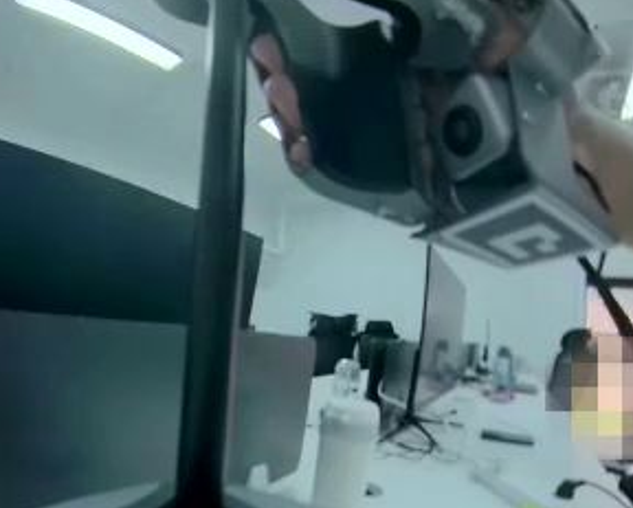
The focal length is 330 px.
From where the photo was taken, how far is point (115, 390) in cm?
25.5

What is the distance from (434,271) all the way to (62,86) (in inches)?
141.86

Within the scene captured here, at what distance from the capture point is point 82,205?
386 mm

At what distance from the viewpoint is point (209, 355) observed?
87 millimetres

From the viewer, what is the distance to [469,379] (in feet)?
7.985

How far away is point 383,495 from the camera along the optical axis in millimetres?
509

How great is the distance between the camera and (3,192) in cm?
28.8

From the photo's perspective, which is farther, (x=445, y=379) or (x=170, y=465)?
(x=445, y=379)

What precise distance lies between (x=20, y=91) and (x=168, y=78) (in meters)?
1.433

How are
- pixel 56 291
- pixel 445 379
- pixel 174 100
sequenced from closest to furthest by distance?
1. pixel 56 291
2. pixel 445 379
3. pixel 174 100

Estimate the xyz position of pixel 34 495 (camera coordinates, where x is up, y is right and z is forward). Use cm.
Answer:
(-21.1, -23.3, 16.5)

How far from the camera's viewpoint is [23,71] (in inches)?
86.83

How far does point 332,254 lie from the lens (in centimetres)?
488.0

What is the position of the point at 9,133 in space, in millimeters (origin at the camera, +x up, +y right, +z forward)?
(1266, -2501, 2086)

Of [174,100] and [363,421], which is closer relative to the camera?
[363,421]

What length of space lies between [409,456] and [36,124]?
3587 mm

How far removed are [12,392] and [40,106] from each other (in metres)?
3.488

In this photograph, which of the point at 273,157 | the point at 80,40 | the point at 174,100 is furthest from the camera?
the point at 273,157

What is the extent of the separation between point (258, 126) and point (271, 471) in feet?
13.394

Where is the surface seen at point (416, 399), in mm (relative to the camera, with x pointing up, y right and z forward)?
(-314, 243, 747)

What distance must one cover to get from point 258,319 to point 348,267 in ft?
5.165

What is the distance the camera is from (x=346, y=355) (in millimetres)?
3404
